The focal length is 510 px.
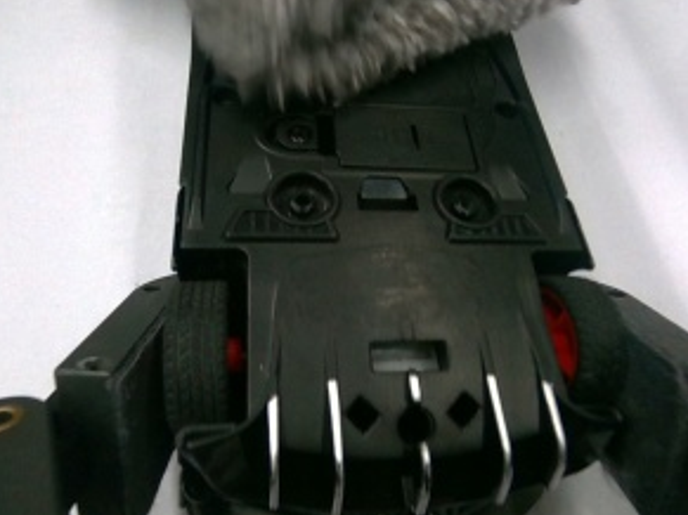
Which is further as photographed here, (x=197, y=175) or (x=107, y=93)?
(x=107, y=93)

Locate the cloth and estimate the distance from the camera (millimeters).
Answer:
(367,24), 89 millimeters

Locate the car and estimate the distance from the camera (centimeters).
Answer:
(379, 220), 7.7 centimeters

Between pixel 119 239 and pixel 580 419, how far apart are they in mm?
102

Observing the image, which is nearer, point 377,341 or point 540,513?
point 377,341

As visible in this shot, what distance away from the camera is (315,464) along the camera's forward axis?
6.0cm

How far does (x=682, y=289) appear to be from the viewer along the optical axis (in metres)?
0.113

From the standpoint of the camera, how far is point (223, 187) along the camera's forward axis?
0.077m

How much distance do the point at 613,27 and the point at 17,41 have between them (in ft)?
0.567

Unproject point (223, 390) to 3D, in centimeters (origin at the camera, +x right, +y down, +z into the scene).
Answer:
(-1.5, 1.7, 6.4)

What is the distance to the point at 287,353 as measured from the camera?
0.065 m

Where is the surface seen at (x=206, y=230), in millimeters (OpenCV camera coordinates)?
(-20, -4, 72)

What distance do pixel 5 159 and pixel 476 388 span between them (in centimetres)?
13.0

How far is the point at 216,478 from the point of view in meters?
0.063

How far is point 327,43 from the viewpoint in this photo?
91 mm

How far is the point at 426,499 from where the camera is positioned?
2.45 inches

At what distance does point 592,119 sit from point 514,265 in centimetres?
7.9

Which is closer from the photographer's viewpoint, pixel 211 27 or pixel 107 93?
pixel 211 27

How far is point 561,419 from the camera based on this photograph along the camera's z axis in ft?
0.218
